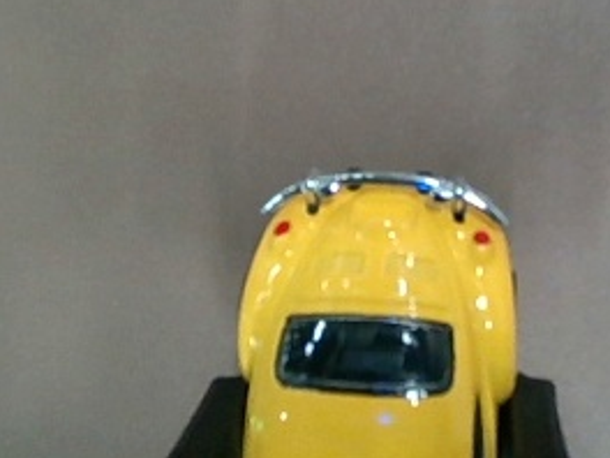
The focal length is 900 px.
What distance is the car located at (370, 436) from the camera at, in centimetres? approximately 13.3 centimetres
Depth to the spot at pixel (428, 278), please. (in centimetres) approximately 13.8 centimetres
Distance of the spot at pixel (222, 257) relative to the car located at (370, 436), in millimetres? approximately 64 millimetres
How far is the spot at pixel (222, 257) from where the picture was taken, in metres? approximately 0.187 metres
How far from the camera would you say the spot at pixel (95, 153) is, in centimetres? approximately 18.7 centimetres
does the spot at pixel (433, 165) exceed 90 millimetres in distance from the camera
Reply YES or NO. YES
